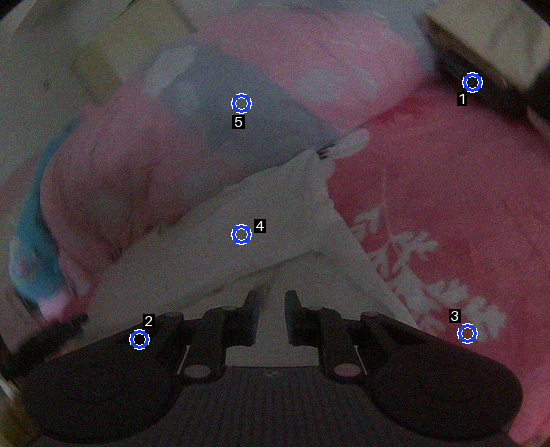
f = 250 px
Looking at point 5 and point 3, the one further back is point 5.
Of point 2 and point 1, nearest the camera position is point 2.
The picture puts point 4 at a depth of 308 millimeters.
